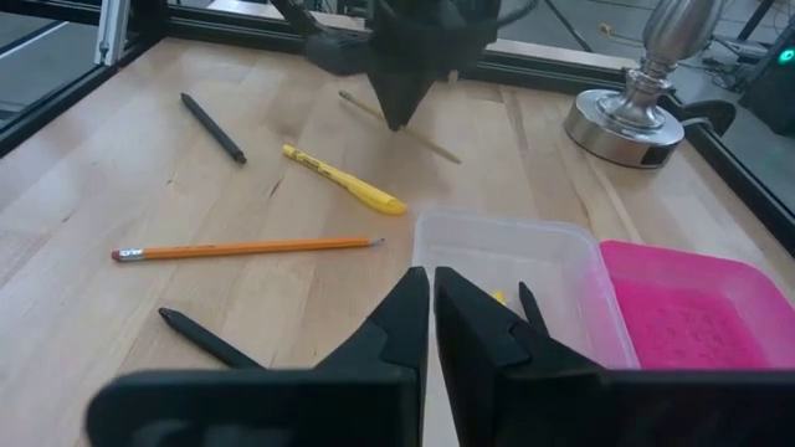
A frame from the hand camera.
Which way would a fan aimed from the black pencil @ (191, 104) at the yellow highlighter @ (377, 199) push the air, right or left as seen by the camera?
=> right
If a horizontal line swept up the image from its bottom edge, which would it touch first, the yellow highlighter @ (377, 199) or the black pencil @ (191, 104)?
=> the yellow highlighter
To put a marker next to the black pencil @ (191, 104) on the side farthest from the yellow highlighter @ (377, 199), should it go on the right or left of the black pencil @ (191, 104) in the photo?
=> left
